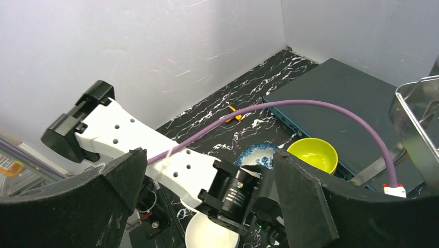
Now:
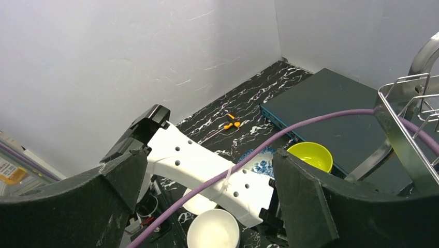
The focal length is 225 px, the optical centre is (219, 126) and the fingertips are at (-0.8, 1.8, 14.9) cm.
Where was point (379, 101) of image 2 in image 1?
[395, 102]
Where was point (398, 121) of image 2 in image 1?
[418, 125]
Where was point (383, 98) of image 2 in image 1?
[402, 100]
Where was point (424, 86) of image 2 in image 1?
out of view
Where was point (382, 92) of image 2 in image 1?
[401, 92]
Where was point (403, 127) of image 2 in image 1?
[422, 131]
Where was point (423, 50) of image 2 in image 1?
out of view
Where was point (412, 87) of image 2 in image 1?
[434, 86]
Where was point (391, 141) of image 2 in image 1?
[405, 144]
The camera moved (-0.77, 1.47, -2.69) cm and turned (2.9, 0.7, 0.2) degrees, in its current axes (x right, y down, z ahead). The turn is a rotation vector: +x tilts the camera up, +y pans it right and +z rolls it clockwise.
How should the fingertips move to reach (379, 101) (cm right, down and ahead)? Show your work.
Match in image 1: (395, 102)
Lens distortion: small
Without the rotation = (395, 102) rotated by (-2.9, -0.7, -0.2) degrees = (390, 113)
Disparity in y = 113 - 101 = 12 px
Pixels from centre = 113 - 126 = -13 px
Depth = (focal length × move down - pixels from centre × move ahead) / disparity = (225 × 1.47 - (-13) × (-2.69)) / 12 = (330.75 - 34.97) / 12 = 295.78 / 12 = 24.6 cm
Right of the camera = (x - centre x) × depth / focal length = (379 - 219) × 24.6 / 225 = 17.5 cm
Down from the camera = (y - centre y) × depth / focal length = (101 - 126) × 24.6 / 225 = -2.7 cm
Offset = (right, down, depth) - fingertips = (17.5, -2.7, 24.6) - (-0.8, 1.8, 14.9) = (18.3, -4.5, 9.7) cm
Between the fingers? no
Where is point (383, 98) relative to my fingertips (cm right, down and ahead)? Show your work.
Match in image 1: (402, 100)
Lens distortion: small
Without the rotation = (402, 100) rotated by (-2.9, -0.7, -0.2) degrees = (397, 111)
Disparity in x = 397 - 383 = 14 px
Pixels from centre = 397 - 219 = 178 px
Depth = (focal length × move right - pixels from centre × move ahead) / disparity = (225 × (-0.77) - 178 × (-2.69)) / 14 = (-173.25 - (-478.82)) / 14 = 305.57 / 14 = 21.8 cm
Right of the camera ≈ 16.1 cm
Down from the camera ≈ -2.7 cm
Offset = (right, down, depth) - fingertips = (16.1, -2.7, 21.8) - (-0.8, 1.8, 14.9) = (16.9, -4.5, 6.9) cm
Between the fingers? no
